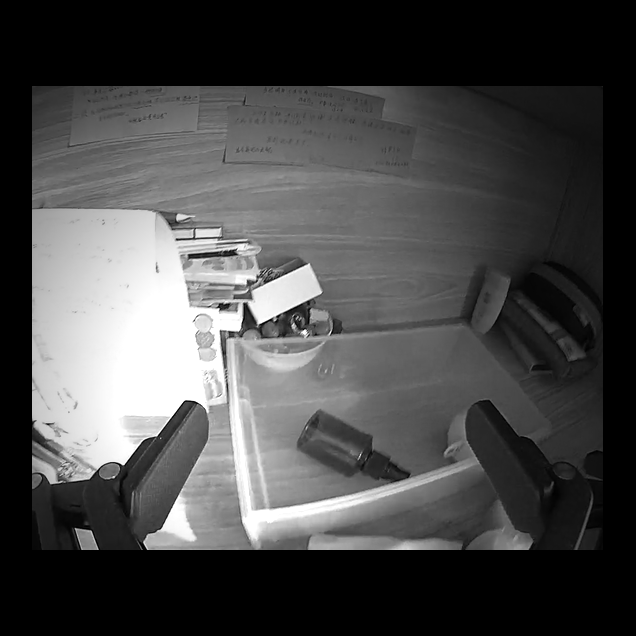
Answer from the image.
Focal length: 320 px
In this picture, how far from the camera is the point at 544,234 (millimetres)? Roughly 431mm
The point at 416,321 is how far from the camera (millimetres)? Roughly 469mm
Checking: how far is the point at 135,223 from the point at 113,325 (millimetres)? Roughly 117mm
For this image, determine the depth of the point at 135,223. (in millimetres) Roughly 142mm
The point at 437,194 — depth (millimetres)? Roughly 360mm
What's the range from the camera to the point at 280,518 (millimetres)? Roughly 153mm
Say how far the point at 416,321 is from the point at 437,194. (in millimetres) Roughly 195mm
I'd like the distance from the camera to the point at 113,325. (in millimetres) Roughly 219mm
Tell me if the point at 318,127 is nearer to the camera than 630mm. Yes
